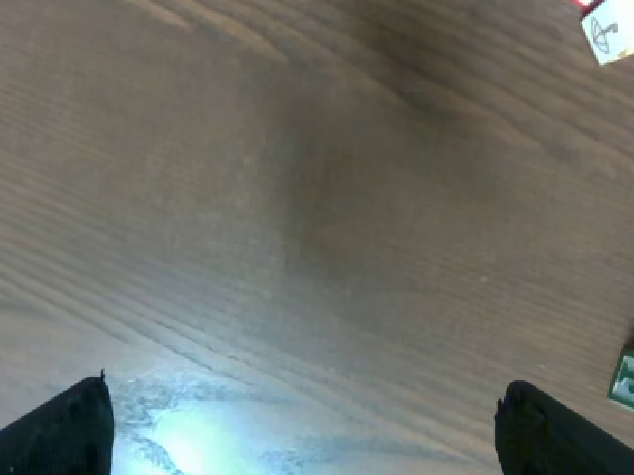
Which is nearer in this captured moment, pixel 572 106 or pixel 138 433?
pixel 138 433

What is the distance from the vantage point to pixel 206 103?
0.298 meters

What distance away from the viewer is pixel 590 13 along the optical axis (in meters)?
0.305

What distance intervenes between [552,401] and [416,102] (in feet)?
0.809

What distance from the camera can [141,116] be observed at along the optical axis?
295 millimetres

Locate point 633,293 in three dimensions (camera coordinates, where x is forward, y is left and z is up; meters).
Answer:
(0.302, -0.184, -0.033)

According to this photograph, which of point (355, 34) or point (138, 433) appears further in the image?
point (355, 34)

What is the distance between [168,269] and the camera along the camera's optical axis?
11.32 inches

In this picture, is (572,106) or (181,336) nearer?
(181,336)

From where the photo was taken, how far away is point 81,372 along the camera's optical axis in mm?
280

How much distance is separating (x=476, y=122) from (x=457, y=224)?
62mm

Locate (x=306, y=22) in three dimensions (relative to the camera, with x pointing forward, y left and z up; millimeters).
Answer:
(306, 6, 129)

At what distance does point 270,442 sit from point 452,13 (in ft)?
0.896

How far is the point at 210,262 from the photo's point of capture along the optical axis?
0.949ft

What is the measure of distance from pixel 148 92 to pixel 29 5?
3.55 inches

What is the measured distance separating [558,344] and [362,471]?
13.2cm

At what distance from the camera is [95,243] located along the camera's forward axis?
0.940 feet

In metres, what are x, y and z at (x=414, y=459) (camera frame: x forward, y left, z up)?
(0.286, -0.053, -0.122)

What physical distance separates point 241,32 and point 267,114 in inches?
2.10

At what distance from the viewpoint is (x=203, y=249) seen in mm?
290

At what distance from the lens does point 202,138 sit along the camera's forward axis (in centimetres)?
29.6
